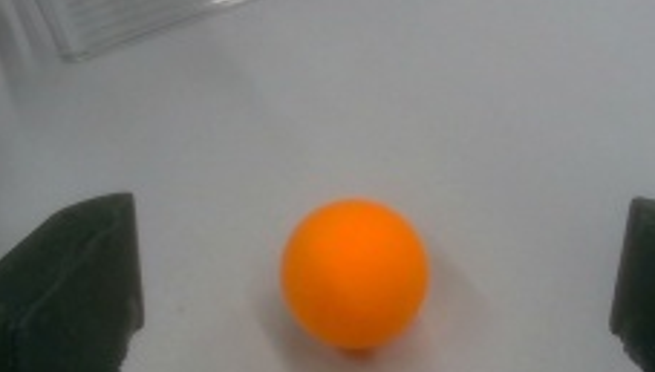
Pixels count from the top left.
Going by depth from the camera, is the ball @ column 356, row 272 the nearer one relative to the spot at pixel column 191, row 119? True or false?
true

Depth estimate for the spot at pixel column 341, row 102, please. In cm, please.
25.1

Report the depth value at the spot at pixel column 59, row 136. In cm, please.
24.8

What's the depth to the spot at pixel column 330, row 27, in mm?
284

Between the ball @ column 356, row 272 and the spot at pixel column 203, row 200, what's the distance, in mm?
84

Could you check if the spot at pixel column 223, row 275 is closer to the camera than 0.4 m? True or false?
true

